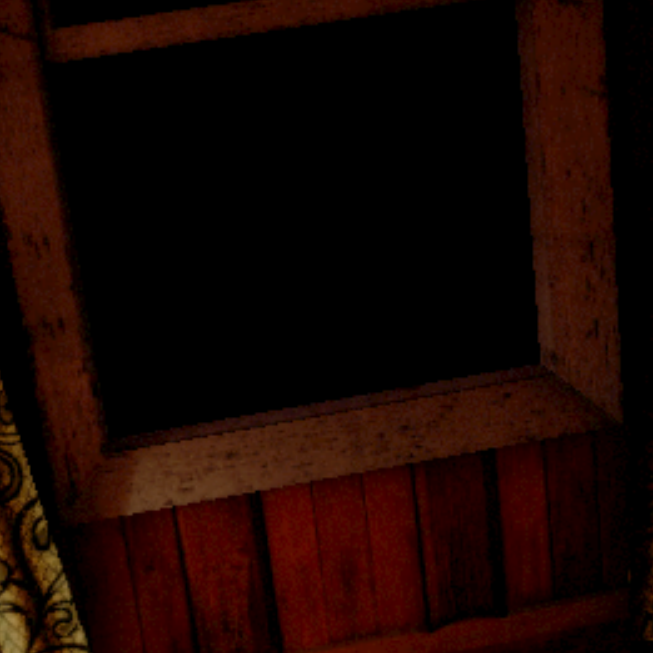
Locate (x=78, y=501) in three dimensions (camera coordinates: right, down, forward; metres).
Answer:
(-0.46, 0.31, 1.46)

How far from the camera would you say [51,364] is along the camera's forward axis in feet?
4.46

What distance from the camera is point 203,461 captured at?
151cm

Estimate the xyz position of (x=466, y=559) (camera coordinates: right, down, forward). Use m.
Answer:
(0.25, 0.43, 1.76)

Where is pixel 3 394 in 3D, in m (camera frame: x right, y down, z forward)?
(-0.53, 0.11, 1.26)

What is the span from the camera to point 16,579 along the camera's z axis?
134 centimetres

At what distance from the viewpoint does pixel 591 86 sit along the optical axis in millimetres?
1458

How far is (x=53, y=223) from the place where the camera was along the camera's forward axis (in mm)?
1294

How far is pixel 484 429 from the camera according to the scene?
1.63 m

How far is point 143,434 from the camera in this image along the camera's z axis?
5.02 ft

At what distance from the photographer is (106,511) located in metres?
1.47

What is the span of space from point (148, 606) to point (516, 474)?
753 mm

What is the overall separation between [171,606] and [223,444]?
354 millimetres

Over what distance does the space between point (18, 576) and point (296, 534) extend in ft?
1.75

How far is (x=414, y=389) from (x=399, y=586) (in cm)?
40

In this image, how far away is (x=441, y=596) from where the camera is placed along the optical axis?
5.81 feet
